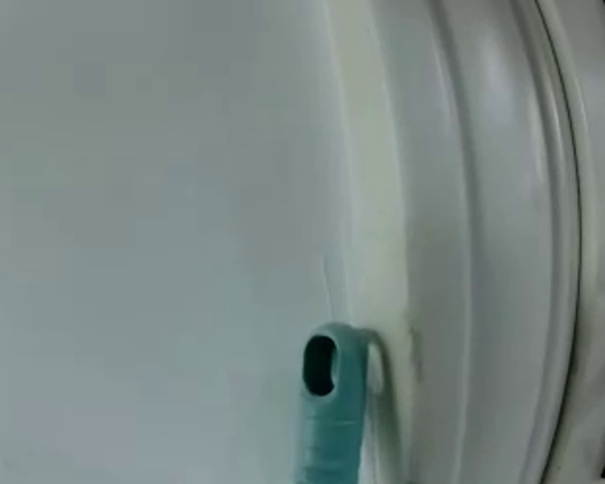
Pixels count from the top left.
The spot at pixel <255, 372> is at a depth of 9.6 cm.
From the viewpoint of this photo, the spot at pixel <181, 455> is 8.9 cm away.
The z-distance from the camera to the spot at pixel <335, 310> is 9.9 cm.
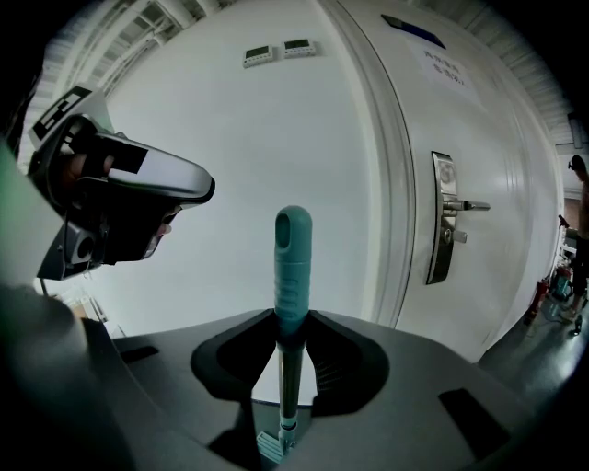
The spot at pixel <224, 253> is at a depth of 29.9 cm.
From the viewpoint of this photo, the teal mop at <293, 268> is 8.7 cm away.
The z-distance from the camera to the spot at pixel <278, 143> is 24.8 cm.
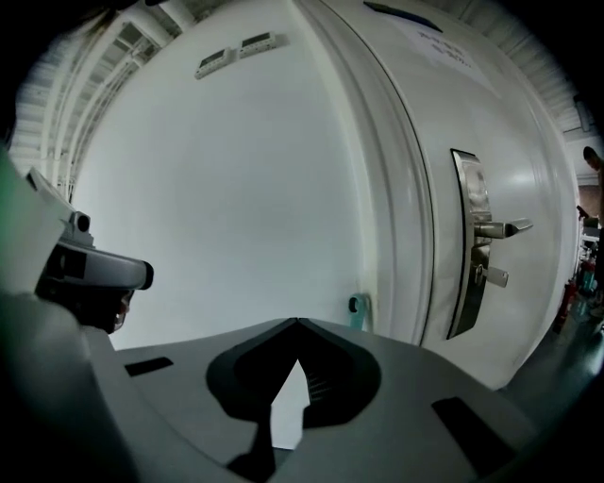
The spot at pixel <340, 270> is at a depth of 17.8 cm.
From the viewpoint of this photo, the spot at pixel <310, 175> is 16.7 cm away.
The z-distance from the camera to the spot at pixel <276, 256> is 18.3 cm.
